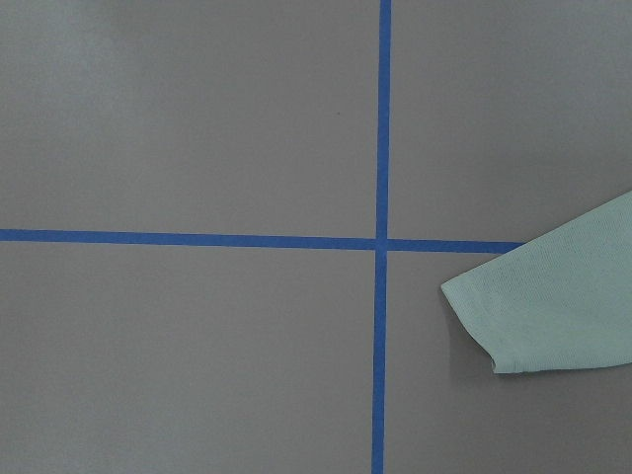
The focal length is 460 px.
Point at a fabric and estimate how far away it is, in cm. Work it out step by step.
Location: (547, 306)
Endpoints: (536, 239), (598, 366)
Apparent size = √((598 - 536)² + (366 - 239)²) = 141 px
Actual size ≈ 11.6 cm
Distance from the camera = focal length × actual size / apparent size = 460 × 11.6 / 141 = 37.8 cm
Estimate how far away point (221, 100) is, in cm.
40.0
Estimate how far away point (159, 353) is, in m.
0.390
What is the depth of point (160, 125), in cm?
40.0
